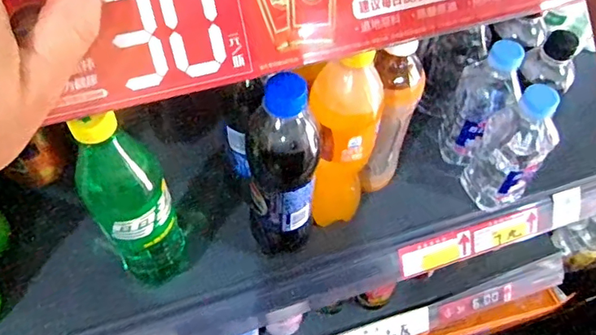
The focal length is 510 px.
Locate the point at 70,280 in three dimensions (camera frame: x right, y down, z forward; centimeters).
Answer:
(-25.1, 12.4, 56.7)

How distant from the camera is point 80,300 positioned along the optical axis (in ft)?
1.876

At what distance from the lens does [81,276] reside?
0.576m

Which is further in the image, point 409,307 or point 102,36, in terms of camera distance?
point 409,307

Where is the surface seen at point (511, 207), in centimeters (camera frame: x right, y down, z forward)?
(24.4, 4.6, 58.8)

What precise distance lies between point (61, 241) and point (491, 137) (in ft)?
1.572

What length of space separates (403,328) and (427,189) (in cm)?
33.2

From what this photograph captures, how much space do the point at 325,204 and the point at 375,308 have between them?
0.363 metres

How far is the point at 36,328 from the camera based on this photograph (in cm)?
53.6

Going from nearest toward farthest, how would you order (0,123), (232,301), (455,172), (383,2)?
1. (0,123)
2. (383,2)
3. (455,172)
4. (232,301)

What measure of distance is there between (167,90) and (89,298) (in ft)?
1.460

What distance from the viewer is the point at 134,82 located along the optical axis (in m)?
0.209

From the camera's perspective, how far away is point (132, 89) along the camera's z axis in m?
0.210

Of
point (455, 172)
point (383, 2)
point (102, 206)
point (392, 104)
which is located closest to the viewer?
point (383, 2)

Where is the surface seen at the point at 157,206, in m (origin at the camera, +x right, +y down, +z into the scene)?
(-0.112, 0.031, 0.409)

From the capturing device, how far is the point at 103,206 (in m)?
0.384

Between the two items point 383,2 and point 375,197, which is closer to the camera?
point 383,2

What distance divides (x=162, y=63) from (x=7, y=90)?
60mm

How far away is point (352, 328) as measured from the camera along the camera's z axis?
2.743ft

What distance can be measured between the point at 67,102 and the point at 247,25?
0.255ft

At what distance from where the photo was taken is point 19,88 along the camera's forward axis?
172mm

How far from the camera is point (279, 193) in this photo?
0.438 metres

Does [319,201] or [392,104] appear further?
[319,201]
